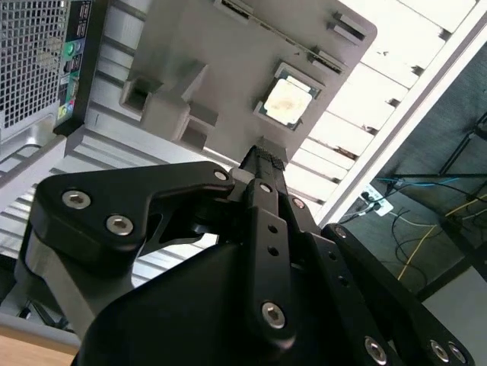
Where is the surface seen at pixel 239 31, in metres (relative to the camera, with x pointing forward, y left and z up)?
(0.311, 0.003, 0.155)

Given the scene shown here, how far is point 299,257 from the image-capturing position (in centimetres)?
10.4

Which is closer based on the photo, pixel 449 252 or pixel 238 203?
pixel 238 203

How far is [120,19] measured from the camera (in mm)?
315

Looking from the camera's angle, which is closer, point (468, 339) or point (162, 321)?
point (162, 321)

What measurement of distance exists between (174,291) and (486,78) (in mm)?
1445

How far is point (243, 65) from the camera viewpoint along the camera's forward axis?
1.079ft

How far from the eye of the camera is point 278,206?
0.131m

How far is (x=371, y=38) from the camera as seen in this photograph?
308 mm

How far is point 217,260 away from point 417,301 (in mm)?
69

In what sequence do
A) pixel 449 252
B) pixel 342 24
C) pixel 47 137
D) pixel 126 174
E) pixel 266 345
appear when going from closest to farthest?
1. pixel 266 345
2. pixel 126 174
3. pixel 342 24
4. pixel 47 137
5. pixel 449 252

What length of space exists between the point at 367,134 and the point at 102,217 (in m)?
0.360

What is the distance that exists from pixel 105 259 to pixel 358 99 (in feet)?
1.130

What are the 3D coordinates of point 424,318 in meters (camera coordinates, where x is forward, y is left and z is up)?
(0.092, -0.056, -0.042)

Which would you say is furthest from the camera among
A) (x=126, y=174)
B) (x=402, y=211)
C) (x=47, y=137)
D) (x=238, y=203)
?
(x=402, y=211)

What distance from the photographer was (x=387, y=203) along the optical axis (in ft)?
4.538

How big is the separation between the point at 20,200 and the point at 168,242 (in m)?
0.456

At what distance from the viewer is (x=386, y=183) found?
1.336 metres

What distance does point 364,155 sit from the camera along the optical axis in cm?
38.7

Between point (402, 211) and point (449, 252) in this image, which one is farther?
point (449, 252)

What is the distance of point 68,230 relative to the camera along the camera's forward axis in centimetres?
6.8

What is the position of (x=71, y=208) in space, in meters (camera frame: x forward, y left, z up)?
(0.071, 0.041, -0.007)

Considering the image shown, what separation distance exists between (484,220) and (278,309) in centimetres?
178.0
